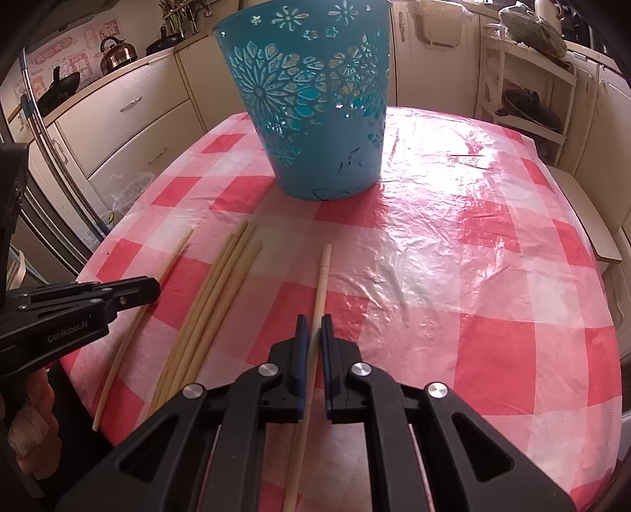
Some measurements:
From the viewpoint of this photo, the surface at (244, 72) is 113 millimetres away.
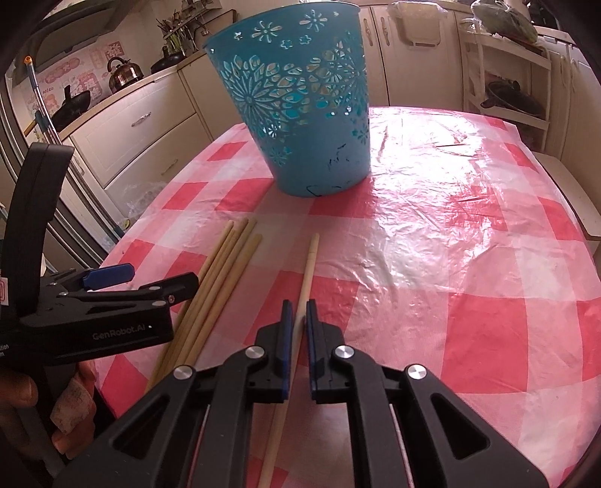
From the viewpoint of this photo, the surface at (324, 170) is 179 millimetres away.
